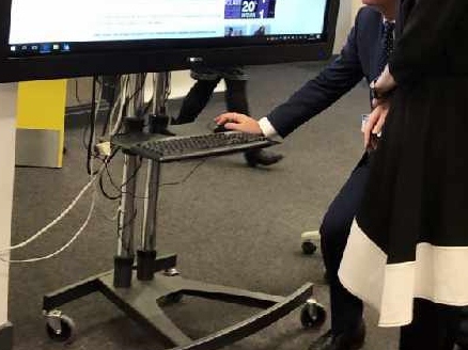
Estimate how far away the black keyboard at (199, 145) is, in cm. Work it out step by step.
Opposite edges: (131, 153), (266, 138)
Actual size ≈ 33.5 cm
Apparent size = √((266 − 131)² + (153 − 138)²) = 136 px
Focal length ≈ 880 px
Depth = focal length × actual size / apparent size = 880 × 33.5 / 136 = 216.8 cm
